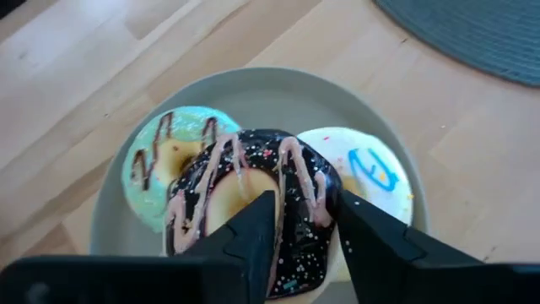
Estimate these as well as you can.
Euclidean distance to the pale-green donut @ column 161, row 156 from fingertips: 9.4 centimetres.
